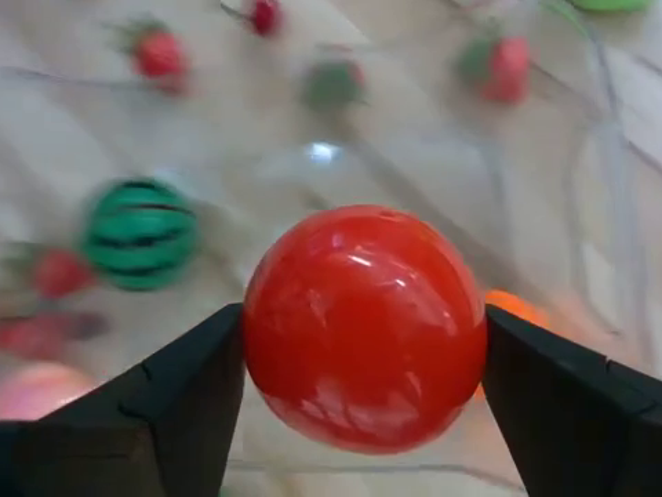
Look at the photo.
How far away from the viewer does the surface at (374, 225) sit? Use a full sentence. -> From the lens, the surface at (374, 225) is about 3.4 in away.
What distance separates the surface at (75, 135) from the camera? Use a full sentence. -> Relative to the camera, the surface at (75, 135) sits at a depth of 11.9 in.
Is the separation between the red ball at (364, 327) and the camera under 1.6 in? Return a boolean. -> False
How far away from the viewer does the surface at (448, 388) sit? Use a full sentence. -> The estimated depth of the surface at (448, 388) from the camera is 3.2 in.
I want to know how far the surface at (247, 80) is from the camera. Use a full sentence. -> In this image, the depth of the surface at (247, 80) is roughly 11.2 in.
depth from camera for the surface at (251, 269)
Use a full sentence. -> From the lens, the surface at (251, 269) is about 10.6 in away.
